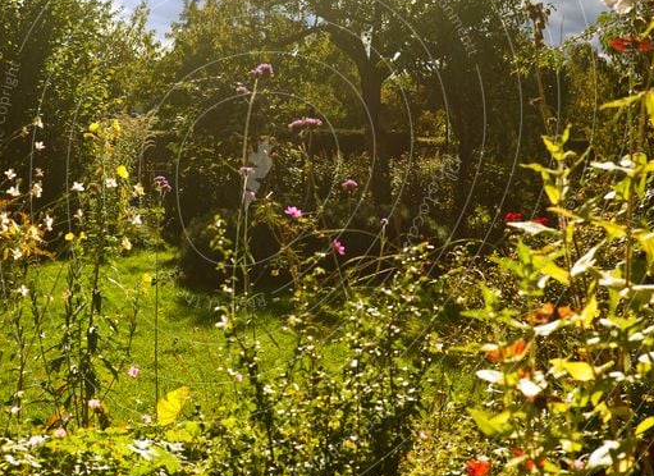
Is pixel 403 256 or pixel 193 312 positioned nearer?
pixel 403 256

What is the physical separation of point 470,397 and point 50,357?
7.59 feet

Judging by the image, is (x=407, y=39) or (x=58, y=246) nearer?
(x=407, y=39)

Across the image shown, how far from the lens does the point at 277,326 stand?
5795mm

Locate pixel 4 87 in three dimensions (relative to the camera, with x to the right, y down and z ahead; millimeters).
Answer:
(-2089, -974, 5607)

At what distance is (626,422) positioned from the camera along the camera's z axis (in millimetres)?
2510

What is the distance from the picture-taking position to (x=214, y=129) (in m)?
5.19

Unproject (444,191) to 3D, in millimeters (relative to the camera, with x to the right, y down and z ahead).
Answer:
(823, -330, 6331)

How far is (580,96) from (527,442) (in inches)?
225

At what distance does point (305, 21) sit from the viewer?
468 centimetres

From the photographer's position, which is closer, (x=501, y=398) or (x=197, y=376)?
(x=501, y=398)

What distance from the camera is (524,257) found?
1876 mm

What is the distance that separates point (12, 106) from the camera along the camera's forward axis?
5.83 metres

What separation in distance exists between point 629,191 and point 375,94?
318 cm

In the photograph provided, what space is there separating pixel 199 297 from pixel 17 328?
3047 millimetres

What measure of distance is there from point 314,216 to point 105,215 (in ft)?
7.76

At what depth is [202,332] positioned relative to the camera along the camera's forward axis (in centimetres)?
580

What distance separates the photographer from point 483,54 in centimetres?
518

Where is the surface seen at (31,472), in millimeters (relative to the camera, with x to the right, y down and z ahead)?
(-995, 792, 2956)

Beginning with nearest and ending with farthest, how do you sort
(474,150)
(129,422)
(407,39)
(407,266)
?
1. (407,266)
2. (129,422)
3. (407,39)
4. (474,150)

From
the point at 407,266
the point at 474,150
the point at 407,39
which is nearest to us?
the point at 407,266

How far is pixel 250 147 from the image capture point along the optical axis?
217 inches

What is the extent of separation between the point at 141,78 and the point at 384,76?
1405 millimetres
